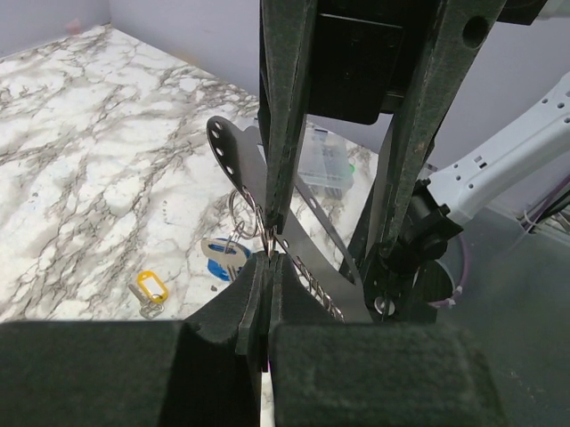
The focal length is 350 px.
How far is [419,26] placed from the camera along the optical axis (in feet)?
0.416

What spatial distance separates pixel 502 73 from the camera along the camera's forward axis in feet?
1.954

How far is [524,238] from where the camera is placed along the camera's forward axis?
2.236ft

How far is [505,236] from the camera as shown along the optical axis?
673 millimetres

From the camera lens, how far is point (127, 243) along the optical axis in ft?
1.504

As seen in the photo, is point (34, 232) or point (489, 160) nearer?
point (489, 160)

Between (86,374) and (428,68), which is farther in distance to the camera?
(428,68)

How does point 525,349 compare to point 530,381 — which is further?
point 525,349

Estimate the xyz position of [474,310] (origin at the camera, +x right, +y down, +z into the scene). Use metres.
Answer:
(0.286, 0.143, 0.532)

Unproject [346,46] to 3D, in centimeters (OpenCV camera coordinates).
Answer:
(2.4, -7.0, 14.1)

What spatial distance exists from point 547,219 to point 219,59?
0.771 m

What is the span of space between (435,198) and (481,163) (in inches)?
2.56

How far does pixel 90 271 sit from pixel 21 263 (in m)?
0.075

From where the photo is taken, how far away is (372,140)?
0.759 metres

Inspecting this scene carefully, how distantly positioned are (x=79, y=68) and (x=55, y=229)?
39.3 centimetres

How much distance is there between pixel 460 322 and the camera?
512mm

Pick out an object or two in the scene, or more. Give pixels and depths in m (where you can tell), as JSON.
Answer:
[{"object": "clear plastic box", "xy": [325, 165]}, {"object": "thin wire keyring", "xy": [239, 210]}, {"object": "yellow-tagged key", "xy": [152, 286], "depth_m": 0.428}, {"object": "blue-tagged key", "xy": [223, 260]}]

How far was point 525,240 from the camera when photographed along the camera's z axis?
67.9 cm
